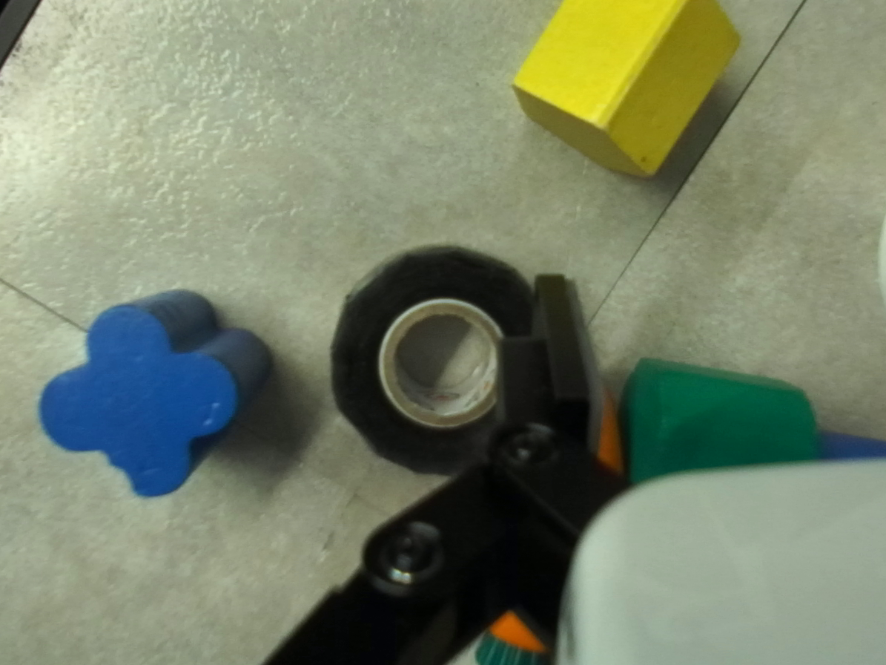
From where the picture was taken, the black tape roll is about 190 millimetres away.
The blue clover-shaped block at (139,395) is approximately 36 millimetres in width.
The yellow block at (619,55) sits 180 millimetres from the camera.
